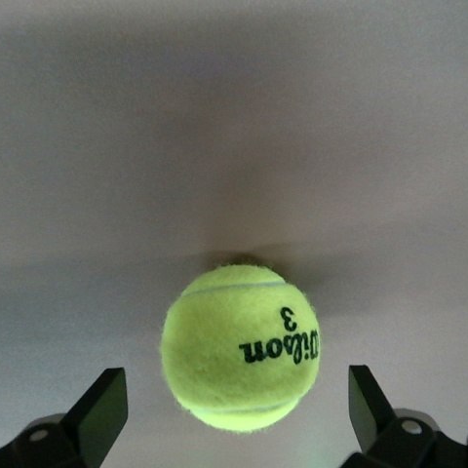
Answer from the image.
Prompt: Please work out how wide the tennis ball is. [inches]
Response: 2.3

Prompt: please estimate depth for the tennis ball
[inches]
Response: 5.0

